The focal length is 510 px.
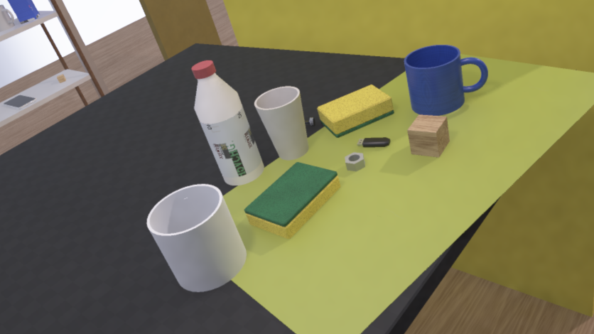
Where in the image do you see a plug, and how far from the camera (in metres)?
[374,142], 0.741 metres

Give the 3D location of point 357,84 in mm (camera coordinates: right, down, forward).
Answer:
(111, -153, 936)

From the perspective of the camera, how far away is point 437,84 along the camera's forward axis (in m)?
0.742

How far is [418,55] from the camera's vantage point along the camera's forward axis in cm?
79.7

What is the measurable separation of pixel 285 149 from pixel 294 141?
1.9cm

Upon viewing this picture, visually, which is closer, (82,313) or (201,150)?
(82,313)

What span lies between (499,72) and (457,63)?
0.445 ft

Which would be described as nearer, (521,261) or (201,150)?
(201,150)

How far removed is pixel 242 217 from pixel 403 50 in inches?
25.61

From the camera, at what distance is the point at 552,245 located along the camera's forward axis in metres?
1.196

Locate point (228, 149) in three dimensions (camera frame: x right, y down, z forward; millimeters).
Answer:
(-97, -25, 723)

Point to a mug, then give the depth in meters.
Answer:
[440, 80], 0.738 meters

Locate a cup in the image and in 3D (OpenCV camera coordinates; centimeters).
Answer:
(284, 121), at (-1.8, -6.6, 73.2)

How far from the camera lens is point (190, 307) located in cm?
57.8

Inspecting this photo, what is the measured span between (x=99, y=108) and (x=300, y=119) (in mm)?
639

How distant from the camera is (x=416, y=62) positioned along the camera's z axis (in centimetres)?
80.1

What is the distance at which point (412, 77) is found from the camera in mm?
758

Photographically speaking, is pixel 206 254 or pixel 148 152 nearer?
pixel 206 254

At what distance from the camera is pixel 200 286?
1.929 ft

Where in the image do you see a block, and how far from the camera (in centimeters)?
[428, 136], 67.2 centimeters

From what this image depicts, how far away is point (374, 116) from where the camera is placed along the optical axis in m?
0.800
